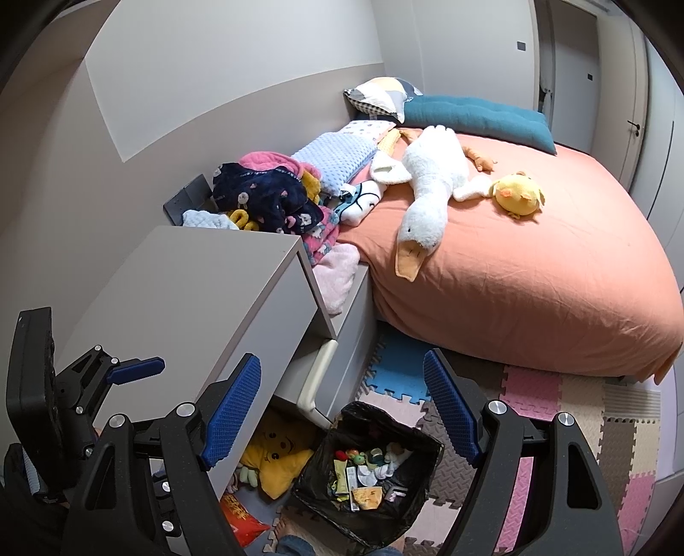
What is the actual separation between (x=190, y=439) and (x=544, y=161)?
67.36 inches

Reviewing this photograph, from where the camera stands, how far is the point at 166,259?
459 millimetres

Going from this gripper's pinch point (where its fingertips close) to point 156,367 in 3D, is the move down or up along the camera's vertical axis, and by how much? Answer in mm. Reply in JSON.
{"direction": "down", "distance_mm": 34}

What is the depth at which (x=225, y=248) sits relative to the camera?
0.432 m

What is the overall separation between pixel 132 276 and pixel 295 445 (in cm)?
73.3

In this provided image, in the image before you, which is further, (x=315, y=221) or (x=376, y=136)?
(x=376, y=136)

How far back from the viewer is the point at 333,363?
678 millimetres

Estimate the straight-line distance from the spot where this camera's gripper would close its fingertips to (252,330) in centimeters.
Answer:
25.0

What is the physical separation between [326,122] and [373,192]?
71.9cm

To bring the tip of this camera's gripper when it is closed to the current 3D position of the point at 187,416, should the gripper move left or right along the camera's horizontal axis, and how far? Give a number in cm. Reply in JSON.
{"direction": "left", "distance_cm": 5.1}

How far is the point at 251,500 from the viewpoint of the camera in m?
0.686

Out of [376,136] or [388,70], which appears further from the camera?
[388,70]

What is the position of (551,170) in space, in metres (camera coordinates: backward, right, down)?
(-0.956, 1.118, -0.623)

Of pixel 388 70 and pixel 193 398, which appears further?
pixel 388 70

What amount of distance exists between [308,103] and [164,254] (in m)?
1.051

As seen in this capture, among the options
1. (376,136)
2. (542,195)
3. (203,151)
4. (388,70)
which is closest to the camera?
(203,151)

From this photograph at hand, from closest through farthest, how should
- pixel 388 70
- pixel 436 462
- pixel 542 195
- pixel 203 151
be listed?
pixel 436 462 → pixel 203 151 → pixel 542 195 → pixel 388 70

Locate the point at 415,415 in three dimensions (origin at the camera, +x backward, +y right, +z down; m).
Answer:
(-0.852, 0.272, 0.469)

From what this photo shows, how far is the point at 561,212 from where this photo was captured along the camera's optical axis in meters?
0.743

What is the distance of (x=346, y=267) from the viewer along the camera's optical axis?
73.8 cm

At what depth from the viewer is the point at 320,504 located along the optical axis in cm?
57.1

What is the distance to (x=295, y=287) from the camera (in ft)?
1.421

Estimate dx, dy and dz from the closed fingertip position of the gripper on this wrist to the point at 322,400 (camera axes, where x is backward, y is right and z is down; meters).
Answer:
(-0.512, -0.051, 0.258)

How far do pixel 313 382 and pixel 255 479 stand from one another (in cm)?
52.8

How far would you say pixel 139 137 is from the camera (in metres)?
0.443

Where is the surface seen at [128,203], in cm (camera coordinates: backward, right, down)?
(-48.3, -54.5, -21.5)

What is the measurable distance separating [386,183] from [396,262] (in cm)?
36.1
